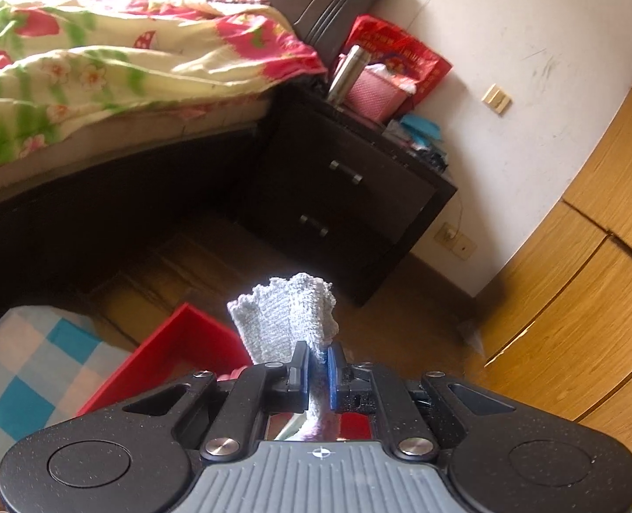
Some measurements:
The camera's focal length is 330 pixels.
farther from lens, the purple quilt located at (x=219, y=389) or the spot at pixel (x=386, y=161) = no purple quilt visible
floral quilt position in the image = (x=102, y=79)
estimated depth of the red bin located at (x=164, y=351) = 27.7 cm
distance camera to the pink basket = 88.5 cm
